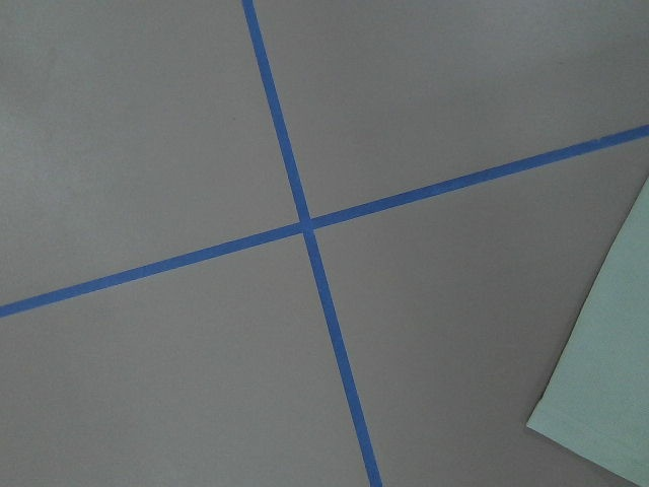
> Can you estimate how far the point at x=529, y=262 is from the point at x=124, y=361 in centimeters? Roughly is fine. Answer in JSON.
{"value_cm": 37}
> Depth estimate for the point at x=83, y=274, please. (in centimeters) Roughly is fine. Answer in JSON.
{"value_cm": 43}
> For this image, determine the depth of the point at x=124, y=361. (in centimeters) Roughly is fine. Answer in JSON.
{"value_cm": 42}
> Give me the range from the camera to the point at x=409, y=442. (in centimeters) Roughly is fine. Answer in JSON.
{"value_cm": 40}
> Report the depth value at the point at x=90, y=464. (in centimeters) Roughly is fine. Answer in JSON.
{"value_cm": 42}
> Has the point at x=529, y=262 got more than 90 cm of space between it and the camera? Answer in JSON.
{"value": false}
